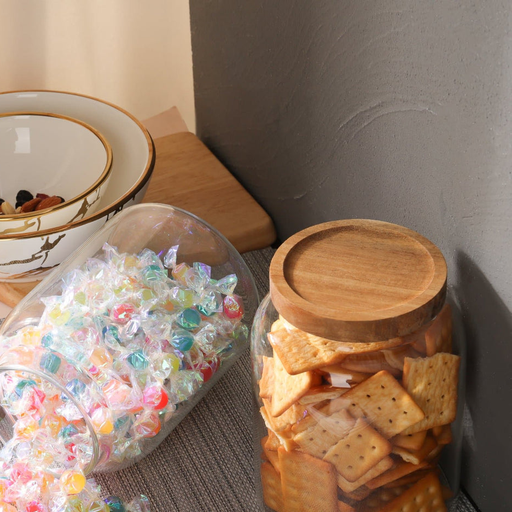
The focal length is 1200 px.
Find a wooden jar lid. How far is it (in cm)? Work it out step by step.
Position in the image: (357, 280)
Endpoints: (269, 279), (446, 280)
Apparent size = √((446 − 269)² + (280 − 279)²) = 177 px
Actual size ≈ 9.5 cm
Distance from the camera = focal length × actual size ÷ apparent size = 1200 × 9.5 ÷ 177 = 64.4 cm
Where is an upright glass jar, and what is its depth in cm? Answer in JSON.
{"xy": [357, 389], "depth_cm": 64.0}
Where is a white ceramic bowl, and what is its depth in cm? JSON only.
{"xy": [32, 242], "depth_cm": 81.0}
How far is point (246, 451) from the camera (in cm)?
76.5
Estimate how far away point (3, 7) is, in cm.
99.6
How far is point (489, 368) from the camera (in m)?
0.674
